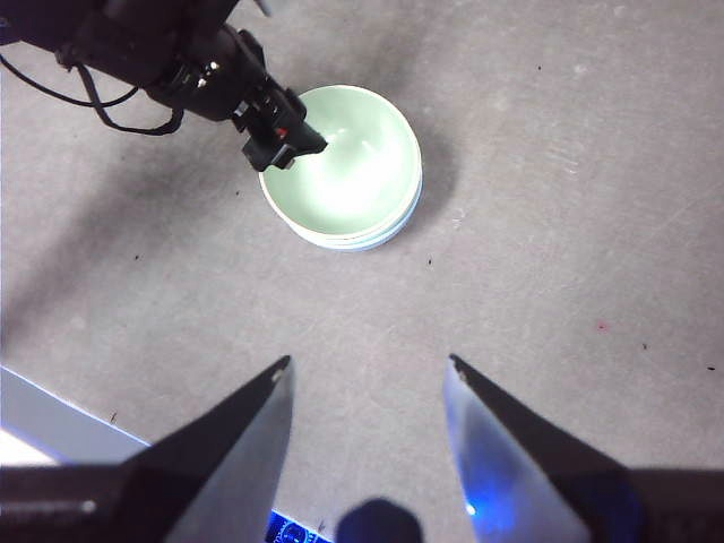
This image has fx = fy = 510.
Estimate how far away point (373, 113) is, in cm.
46.4
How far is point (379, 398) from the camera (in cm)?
44.9
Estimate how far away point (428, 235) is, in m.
0.489
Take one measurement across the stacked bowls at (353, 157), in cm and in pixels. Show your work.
Real size ≈ 14.1 cm
Endpoints: (310, 242), (384, 98)
Size in pixels = √((384 − 310)² + (242 − 98)²) = 162 px
